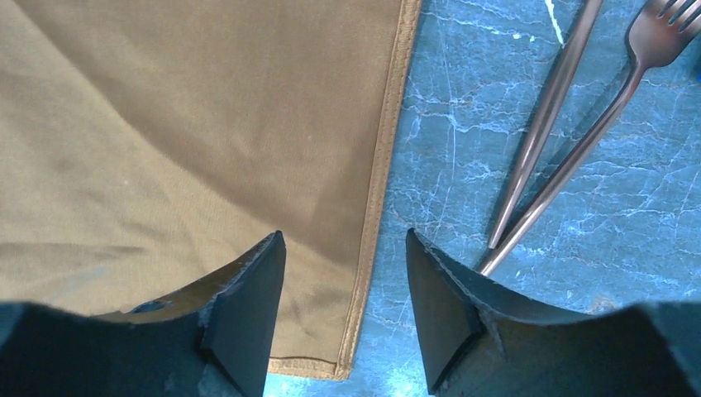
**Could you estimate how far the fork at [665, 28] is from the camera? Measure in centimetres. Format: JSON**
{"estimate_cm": 15.4}

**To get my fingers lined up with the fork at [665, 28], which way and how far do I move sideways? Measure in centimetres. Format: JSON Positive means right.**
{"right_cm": 13.9}

